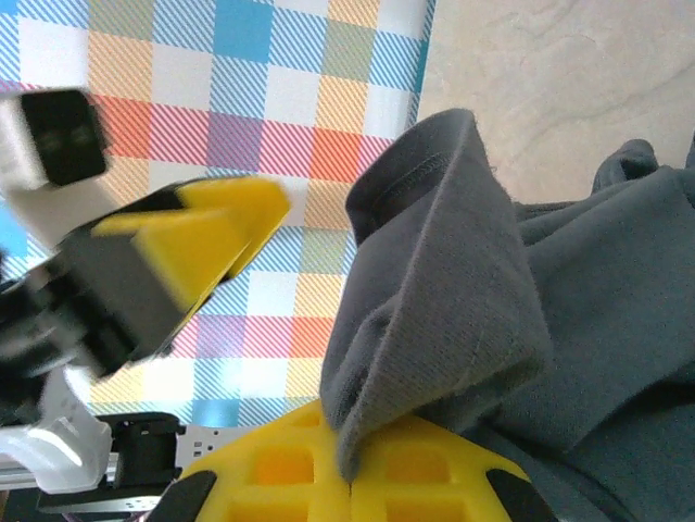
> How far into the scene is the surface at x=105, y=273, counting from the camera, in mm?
165 mm
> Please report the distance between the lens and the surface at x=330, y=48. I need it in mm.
708 mm
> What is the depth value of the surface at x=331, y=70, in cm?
71.7 cm
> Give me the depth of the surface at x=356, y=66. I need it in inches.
28.6 in
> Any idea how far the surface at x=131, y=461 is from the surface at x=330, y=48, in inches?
25.9 in
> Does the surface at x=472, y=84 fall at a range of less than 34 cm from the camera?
No
